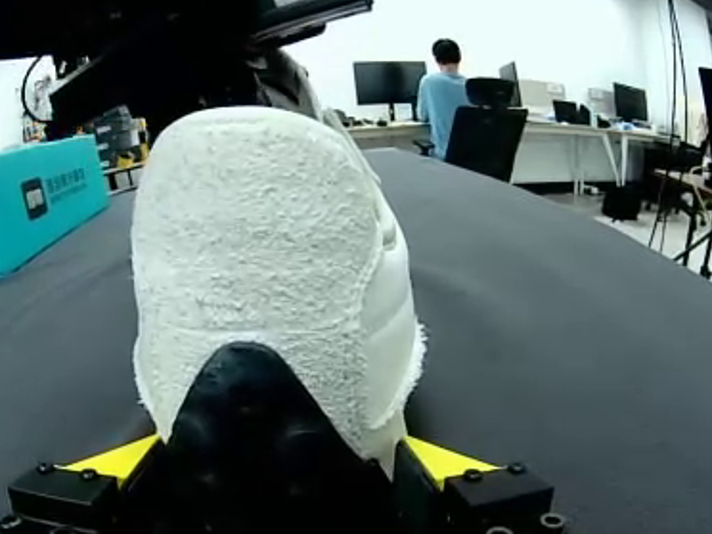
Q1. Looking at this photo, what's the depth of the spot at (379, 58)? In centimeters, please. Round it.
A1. 303 cm

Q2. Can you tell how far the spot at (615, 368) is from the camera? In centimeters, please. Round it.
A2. 17 cm

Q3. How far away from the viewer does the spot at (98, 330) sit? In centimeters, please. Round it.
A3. 23 cm

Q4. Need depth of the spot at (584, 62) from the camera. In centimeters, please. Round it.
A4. 331 cm

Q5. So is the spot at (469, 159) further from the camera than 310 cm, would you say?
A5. No

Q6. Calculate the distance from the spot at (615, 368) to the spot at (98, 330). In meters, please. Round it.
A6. 0.31 m

